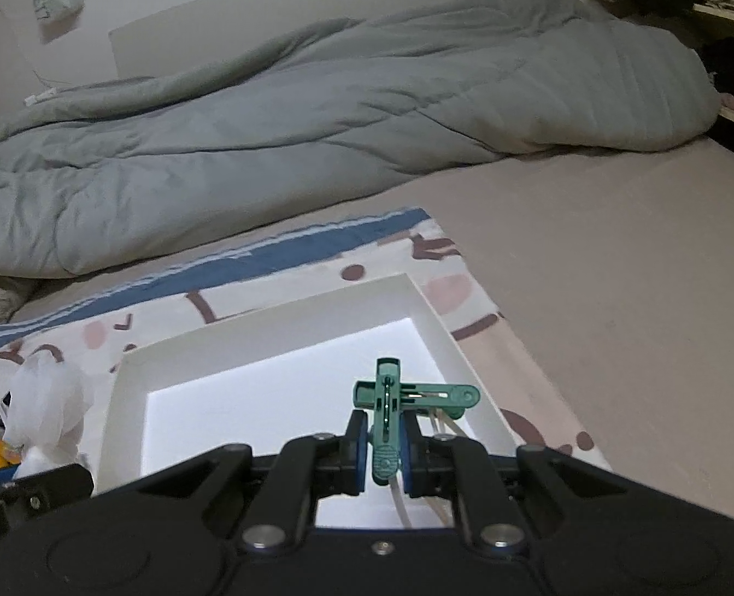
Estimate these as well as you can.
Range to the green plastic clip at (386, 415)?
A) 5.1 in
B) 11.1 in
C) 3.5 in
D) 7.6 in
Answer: A
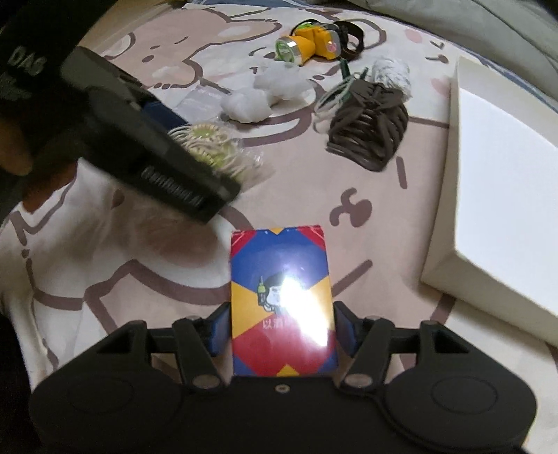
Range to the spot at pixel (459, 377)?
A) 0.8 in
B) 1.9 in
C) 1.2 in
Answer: B
